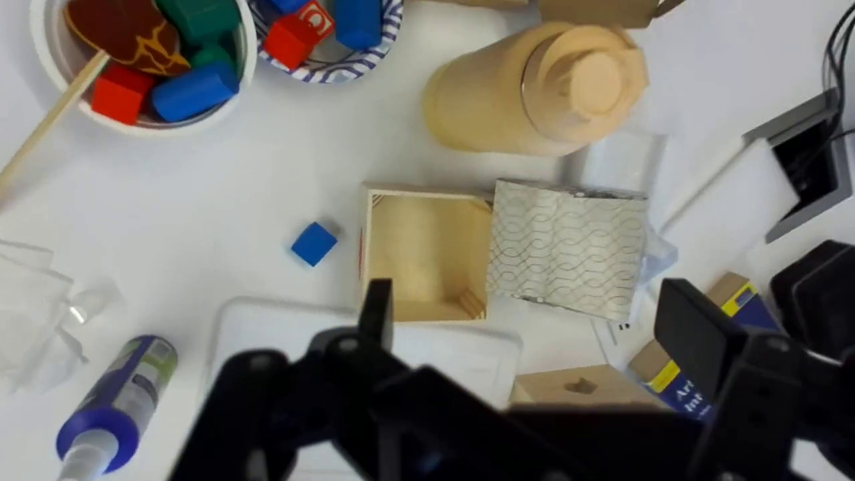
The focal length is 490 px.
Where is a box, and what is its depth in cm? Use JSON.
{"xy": [425, 229], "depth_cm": 52.4}
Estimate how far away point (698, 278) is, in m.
0.637
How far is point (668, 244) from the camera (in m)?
0.591
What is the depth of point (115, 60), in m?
0.375
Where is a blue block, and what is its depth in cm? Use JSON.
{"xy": [316, 241], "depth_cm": 48.2}
